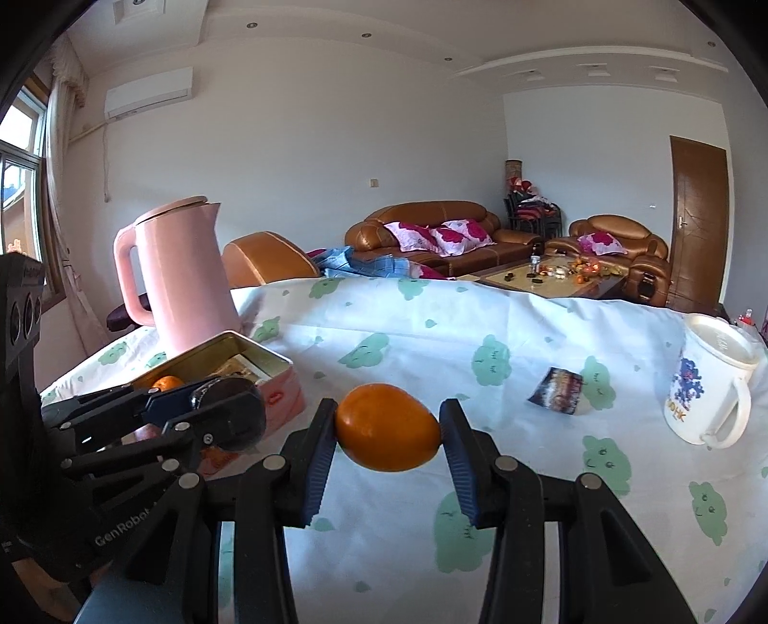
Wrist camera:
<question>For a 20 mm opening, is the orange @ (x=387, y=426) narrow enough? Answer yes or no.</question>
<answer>no</answer>
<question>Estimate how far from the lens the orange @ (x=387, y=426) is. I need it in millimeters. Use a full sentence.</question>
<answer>The estimated depth of the orange @ (x=387, y=426) from the camera is 99 mm.</answer>
